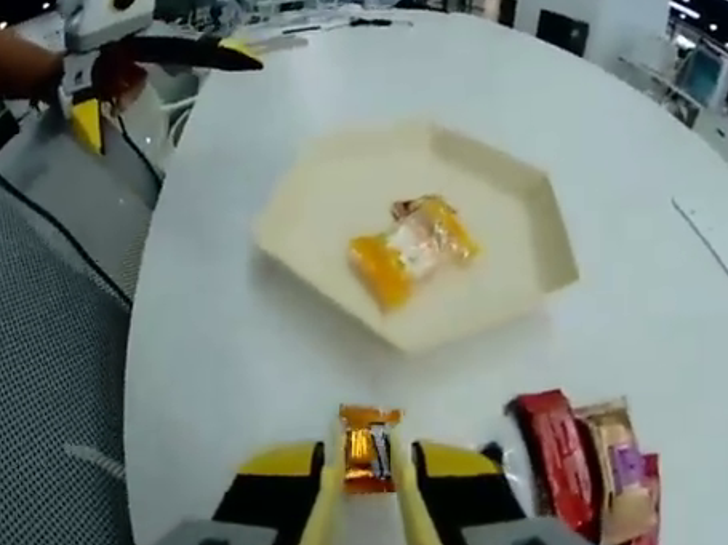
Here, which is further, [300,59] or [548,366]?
[300,59]

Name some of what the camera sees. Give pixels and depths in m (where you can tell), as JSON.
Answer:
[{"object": "mesh chair", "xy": [0, 400]}, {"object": "hexagonal tray", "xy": [530, 250], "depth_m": 0.219}]

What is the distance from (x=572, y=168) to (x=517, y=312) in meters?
0.24

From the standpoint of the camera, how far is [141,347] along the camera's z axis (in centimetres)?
18.5

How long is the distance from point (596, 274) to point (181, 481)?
1.005 feet

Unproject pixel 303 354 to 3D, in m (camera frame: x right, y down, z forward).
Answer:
(-0.034, 0.045, 0.182)

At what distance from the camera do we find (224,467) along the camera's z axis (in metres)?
0.14

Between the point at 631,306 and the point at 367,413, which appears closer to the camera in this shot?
the point at 367,413

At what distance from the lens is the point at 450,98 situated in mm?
417

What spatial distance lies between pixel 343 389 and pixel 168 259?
17.3cm

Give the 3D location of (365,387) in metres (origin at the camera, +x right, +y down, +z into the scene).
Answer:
(0.001, 0.060, 0.169)

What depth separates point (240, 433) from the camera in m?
0.15

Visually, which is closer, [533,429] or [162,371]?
[533,429]

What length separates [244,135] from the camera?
358 millimetres

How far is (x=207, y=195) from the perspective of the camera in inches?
11.16

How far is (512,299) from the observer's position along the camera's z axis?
0.630 ft

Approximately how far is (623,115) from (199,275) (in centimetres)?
74.7

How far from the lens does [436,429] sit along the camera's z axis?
0.15 meters
